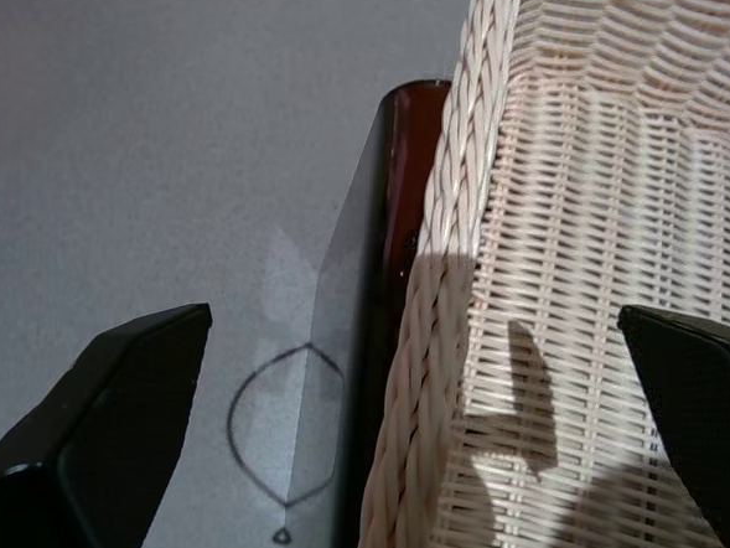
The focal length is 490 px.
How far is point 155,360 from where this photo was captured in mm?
85

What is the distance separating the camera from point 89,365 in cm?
7.7

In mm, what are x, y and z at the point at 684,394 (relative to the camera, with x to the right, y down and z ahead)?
(56, 21, 84)

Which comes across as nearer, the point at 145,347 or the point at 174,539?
the point at 145,347

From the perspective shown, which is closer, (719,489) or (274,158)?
(719,489)

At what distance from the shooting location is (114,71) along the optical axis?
59.8cm

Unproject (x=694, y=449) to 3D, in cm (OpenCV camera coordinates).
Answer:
(5.5, 3.0, 8.2)

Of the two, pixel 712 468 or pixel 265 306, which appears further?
pixel 265 306

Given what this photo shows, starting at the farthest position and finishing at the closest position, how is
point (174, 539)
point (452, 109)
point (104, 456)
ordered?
point (174, 539) → point (452, 109) → point (104, 456)

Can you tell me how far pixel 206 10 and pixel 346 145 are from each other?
268mm

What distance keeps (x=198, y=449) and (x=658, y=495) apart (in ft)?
1.420

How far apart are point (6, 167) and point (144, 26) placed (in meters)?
0.242

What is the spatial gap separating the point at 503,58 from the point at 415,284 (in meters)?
0.071

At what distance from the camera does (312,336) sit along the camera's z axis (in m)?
0.496

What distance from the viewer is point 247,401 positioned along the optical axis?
1.646ft

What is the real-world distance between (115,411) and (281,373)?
1.463 ft

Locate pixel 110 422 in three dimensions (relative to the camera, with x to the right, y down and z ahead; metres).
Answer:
(-0.038, 0.022, 0.072)

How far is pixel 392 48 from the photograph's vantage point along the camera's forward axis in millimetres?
596

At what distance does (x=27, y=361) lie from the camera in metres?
0.504

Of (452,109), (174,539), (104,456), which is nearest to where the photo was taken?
(104,456)

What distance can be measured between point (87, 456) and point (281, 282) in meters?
0.467

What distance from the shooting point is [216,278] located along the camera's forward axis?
0.530 meters

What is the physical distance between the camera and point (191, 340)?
9.8 cm
